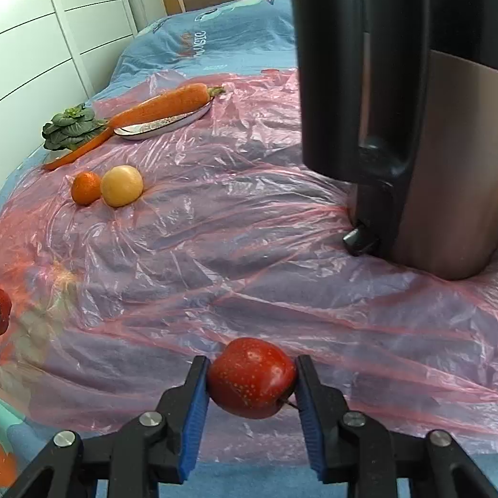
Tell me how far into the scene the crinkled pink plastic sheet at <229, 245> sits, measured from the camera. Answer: 22.9 cm
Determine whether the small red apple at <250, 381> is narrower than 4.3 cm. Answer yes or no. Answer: Yes
